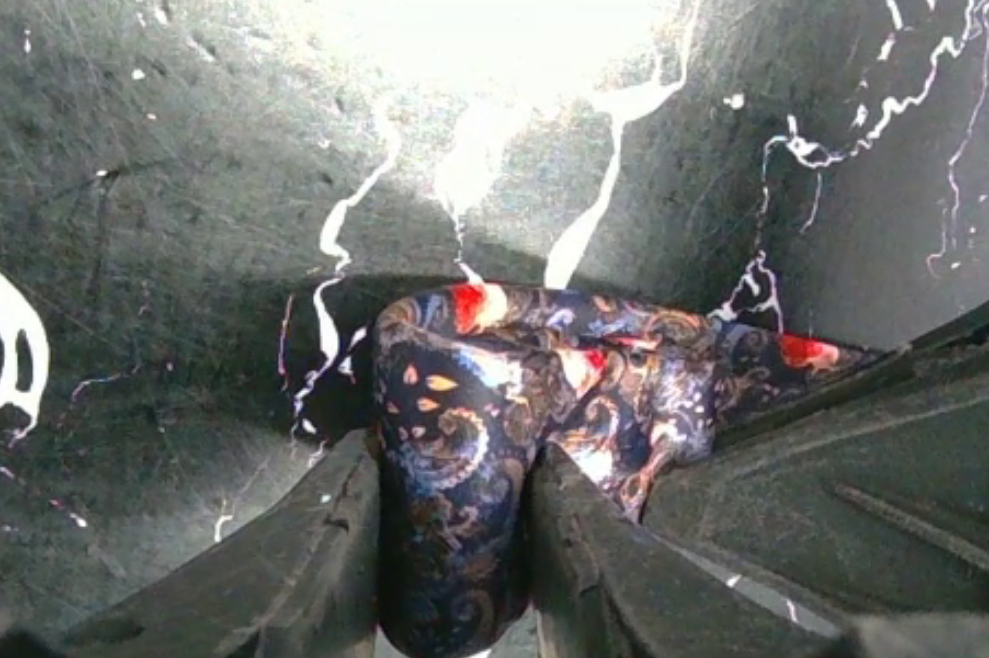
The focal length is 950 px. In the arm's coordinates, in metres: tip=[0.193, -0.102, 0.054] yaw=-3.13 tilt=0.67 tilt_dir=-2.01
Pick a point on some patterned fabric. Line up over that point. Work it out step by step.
Patterned fabric: at (520, 369)
Spot straight below the gripper: (452, 459)
Error right in the picture ≈ 0.004 m
Error up in the picture ≈ 0.019 m
Picture right, in the arm's axes = (cos(yaw), sin(yaw)) = (cos(-3.13), sin(-3.13)) = (-1.000, -0.012)
Picture up, in the arm's axes = (-sin(yaw), cos(yaw)) = (0.012, -1.000)
Move = error right × picture right + error up × picture up = 0.004 × (-1.000, -0.012) + 0.019 × (0.012, -1.000) = (-0.004, -0.019) m
Target = tip + move = (0.193, -0.102) + (-0.004, -0.019) = (0.189, -0.121) m
Distance to move = √((-0.004)² + (-0.019)²) = 0.019 m
Lined up to begin with (within 0.02 m)? 0.019 < 0.02, so yes
